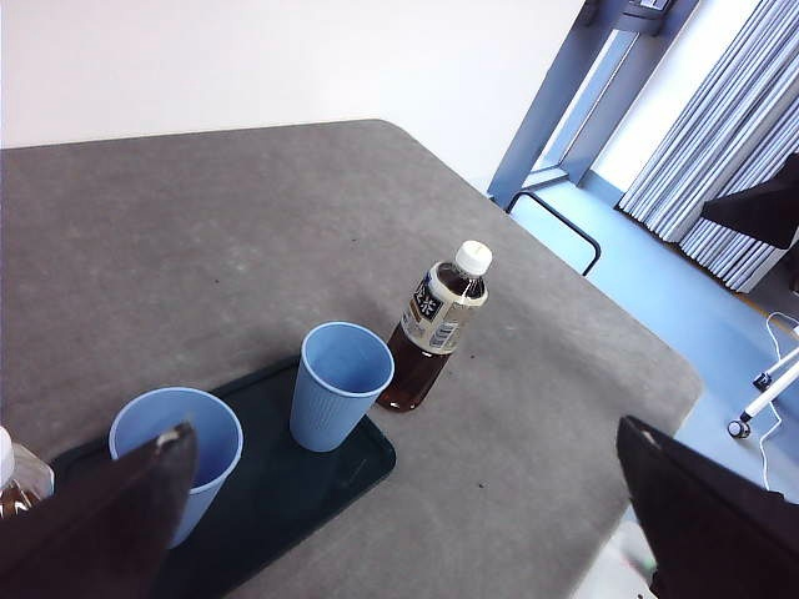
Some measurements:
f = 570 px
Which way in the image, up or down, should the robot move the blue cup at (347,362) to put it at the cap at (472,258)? up
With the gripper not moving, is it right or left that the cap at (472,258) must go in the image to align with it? left
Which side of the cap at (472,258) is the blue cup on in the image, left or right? left
